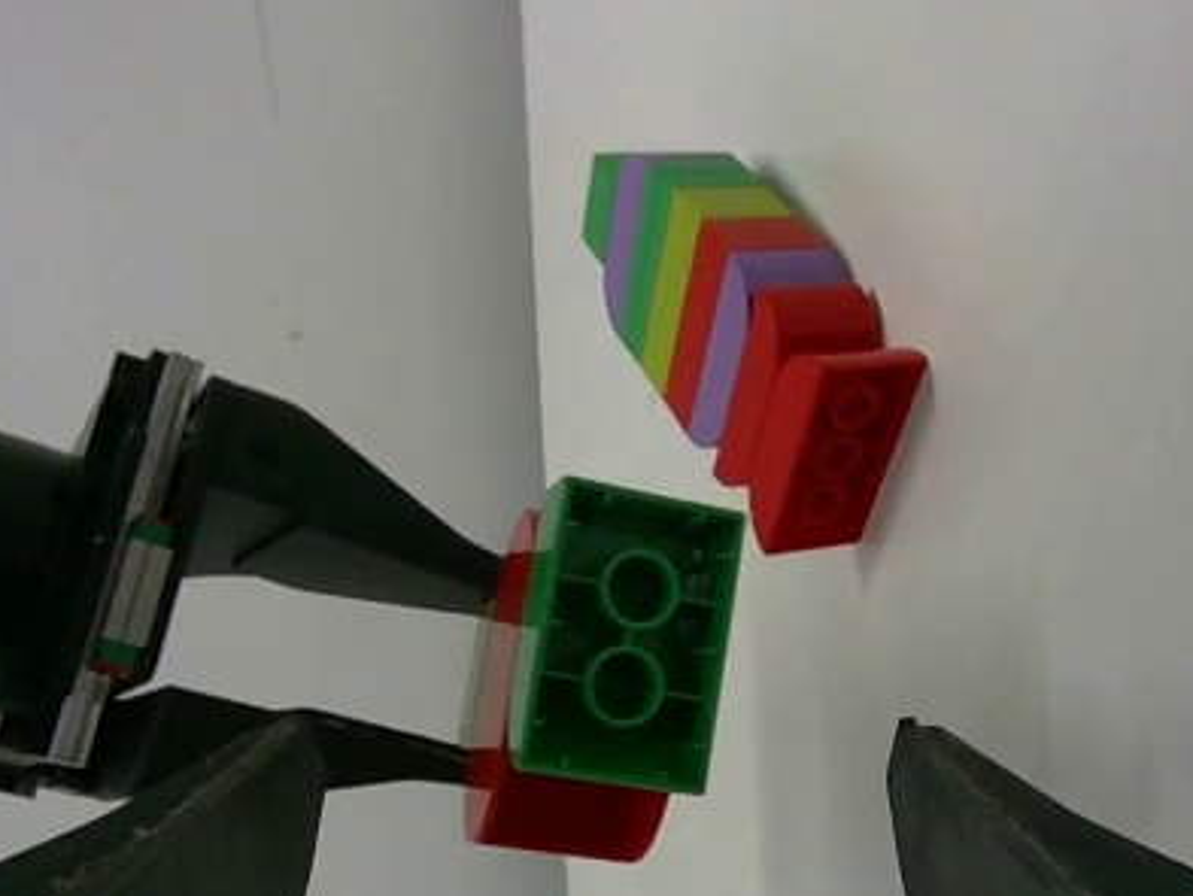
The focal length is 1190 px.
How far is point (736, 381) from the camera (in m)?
0.337
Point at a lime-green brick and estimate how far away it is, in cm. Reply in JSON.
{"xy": [754, 201], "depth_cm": 35.2}
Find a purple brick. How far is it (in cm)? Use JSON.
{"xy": [775, 265], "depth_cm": 32.7}
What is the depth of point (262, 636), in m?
0.716
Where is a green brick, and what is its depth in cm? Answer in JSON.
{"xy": [632, 584], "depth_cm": 19.3}
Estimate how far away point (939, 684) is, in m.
0.310
